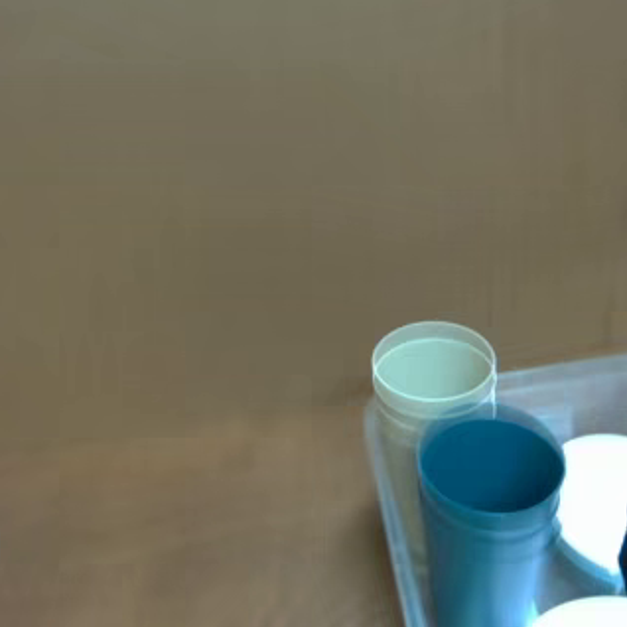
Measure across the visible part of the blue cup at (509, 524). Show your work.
Real size ≈ 7.9 cm
Edges: (426, 524), (557, 524)
Size in pixels = 557 − 426 = 131 px
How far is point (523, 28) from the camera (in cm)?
55.4
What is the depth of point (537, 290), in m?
0.708
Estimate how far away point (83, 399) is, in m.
0.724
